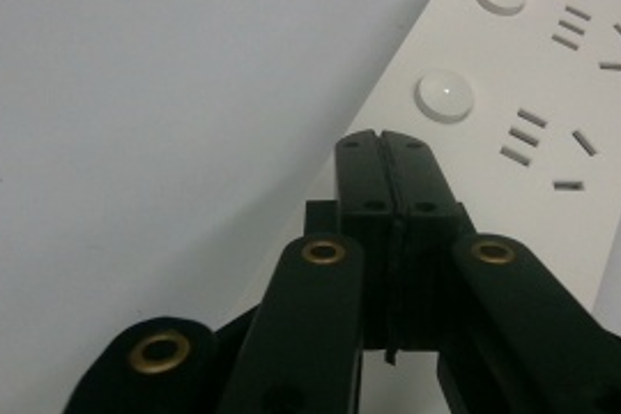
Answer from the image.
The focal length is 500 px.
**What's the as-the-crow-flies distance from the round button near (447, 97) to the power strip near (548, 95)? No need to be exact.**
Estimated: 0.03 metres.

